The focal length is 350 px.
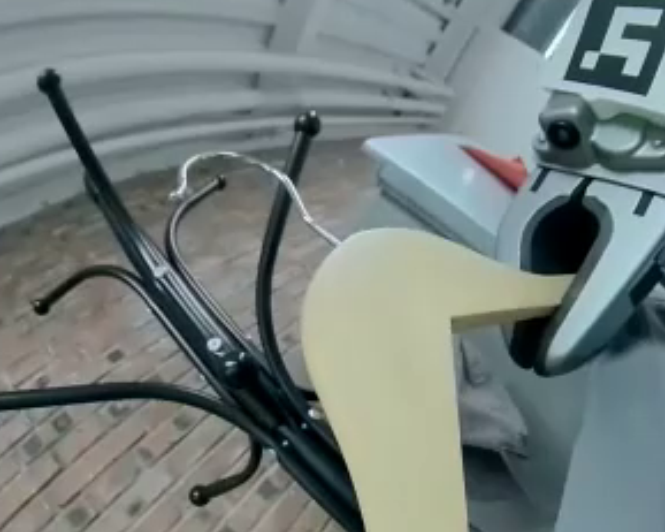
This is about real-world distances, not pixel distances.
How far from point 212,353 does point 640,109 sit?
323mm

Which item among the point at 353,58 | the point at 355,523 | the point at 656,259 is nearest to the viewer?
the point at 656,259

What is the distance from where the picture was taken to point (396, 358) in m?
0.096

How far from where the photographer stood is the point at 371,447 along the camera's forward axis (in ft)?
0.274

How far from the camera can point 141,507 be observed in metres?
0.545

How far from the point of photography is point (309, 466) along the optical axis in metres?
0.245

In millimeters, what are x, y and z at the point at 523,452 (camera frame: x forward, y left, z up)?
(257, -175, -168)

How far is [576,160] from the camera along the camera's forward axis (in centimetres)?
16.1

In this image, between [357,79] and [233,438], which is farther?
[357,79]

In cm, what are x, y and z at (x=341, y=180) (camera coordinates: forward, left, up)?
(188.0, -4.1, 44.5)

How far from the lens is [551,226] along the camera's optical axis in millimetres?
172

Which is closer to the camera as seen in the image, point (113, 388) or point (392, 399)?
point (392, 399)

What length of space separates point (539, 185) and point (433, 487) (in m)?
0.177

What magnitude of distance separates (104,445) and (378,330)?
784 mm

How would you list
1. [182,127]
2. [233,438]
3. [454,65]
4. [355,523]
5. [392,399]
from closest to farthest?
[392,399] → [355,523] → [233,438] → [182,127] → [454,65]

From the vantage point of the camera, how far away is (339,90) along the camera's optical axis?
80.58 inches

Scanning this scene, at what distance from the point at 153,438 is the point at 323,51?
2.381m

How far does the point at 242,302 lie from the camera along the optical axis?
1031mm

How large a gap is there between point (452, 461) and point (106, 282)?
108.2 cm

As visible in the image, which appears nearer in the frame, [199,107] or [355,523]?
[355,523]

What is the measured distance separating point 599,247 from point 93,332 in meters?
0.994

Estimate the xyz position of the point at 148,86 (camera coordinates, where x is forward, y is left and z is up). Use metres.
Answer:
(1.215, 0.656, 0.654)

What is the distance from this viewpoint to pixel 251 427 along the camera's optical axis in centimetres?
26.0
